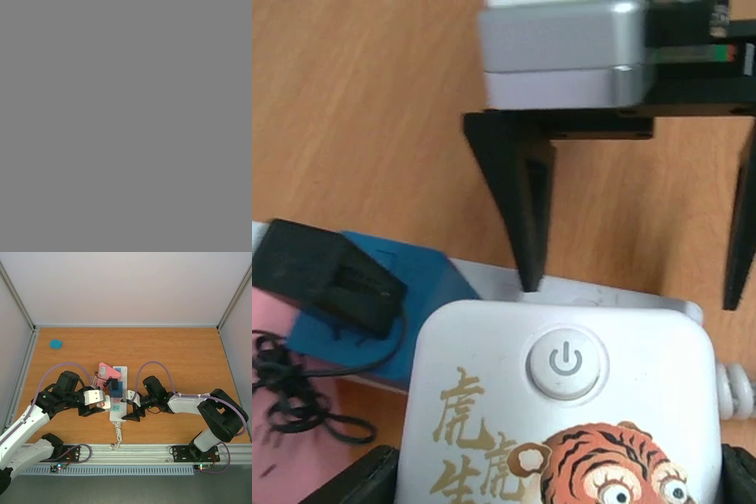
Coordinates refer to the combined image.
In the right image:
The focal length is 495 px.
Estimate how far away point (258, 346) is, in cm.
22.8
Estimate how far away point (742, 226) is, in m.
0.181
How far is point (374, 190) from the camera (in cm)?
34.6
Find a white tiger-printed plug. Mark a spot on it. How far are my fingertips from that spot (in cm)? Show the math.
Where the fingertips would meet: pixel (558, 473), depth ≈ 9.5 cm
White tiger-printed plug: pixel (562, 416), depth ≈ 8.5 cm
Ahead = object depth − fingertip depth = 8.5 − 9.5 = -1.0 cm
Right of the fingertips ≈ 0.1 cm
Down from the fingertips ≈ -1.4 cm
Total distance = √(ahead² + right² + down²) = √((-1.0)² + 0.1² + (-1.4)²) = 1.7 cm
